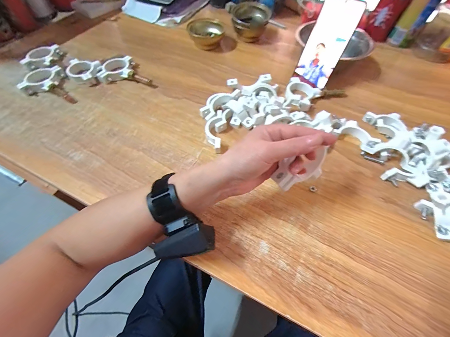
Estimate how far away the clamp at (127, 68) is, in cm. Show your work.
Opposite edges: (97, 79), (150, 79)
Physical size ≈ 11.7 cm
Size in the image = 150 - 97 = 53 px
Focal length ≈ 210 px
Depth = focal length × physical size / size in the image = 210 × 11.7 / 53 = 46.4 cm
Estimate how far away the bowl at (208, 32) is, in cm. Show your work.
Opposite edges: (186, 30), (224, 30)
Physical size ≈ 10.0 cm
Size in the image = 224 - 186 = 38 px
Depth = focal length × physical size / size in the image = 210 × 10.0 / 38 = 55.3 cm
